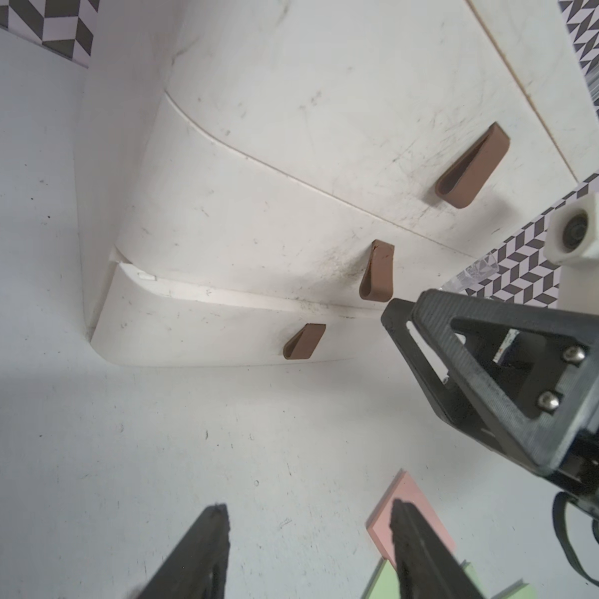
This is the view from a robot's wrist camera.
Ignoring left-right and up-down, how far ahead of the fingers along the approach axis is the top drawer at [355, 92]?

7.7 centimeters

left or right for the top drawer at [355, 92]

right

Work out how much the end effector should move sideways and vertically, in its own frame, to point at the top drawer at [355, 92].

right by 2.1 centimeters and up by 10.2 centimeters

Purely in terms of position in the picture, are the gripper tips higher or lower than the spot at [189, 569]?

higher

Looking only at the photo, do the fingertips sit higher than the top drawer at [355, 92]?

no

